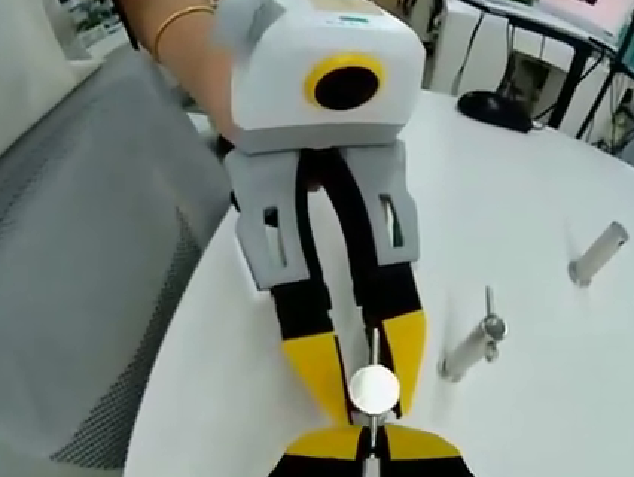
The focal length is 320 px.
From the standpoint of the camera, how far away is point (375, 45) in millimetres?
78

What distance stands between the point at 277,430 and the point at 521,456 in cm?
14.8

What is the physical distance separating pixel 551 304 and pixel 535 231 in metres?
0.077

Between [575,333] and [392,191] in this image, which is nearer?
[392,191]

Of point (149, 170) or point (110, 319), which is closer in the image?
point (110, 319)

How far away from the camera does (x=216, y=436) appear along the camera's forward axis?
0.487 ft

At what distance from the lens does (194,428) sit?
0.496 ft

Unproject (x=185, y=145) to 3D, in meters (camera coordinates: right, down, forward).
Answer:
(-0.109, -0.079, 0.238)

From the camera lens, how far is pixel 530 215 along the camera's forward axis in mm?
249

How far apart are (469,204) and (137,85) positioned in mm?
293

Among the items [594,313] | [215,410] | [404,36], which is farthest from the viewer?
[594,313]

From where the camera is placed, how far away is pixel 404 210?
0.441 ft

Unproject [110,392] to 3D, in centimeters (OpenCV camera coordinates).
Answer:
(-16.6, 10.8, 18.5)

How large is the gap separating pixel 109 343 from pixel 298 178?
0.185 metres

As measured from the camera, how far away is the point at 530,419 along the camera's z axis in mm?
137

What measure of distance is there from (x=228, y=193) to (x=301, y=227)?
170 mm

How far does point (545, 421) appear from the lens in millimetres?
135

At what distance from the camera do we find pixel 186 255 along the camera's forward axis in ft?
0.803

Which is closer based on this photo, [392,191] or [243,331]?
[392,191]

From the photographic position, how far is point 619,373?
14.2 centimetres

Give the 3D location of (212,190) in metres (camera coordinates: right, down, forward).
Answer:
(-0.092, -0.044, 0.264)

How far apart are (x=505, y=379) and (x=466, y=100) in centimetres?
35.6

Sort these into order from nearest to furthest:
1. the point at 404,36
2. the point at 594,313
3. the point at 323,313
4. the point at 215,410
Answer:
the point at 404,36 < the point at 323,313 < the point at 215,410 < the point at 594,313
